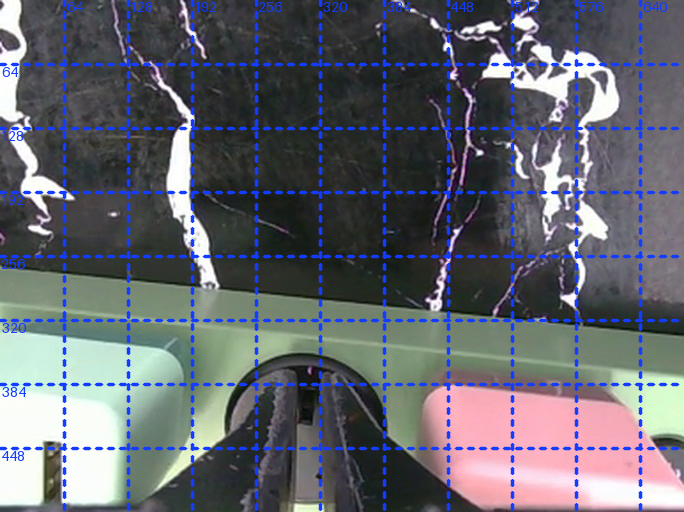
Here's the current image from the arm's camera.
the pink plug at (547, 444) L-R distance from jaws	1.6 in to the right
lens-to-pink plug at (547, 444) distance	4.7 in
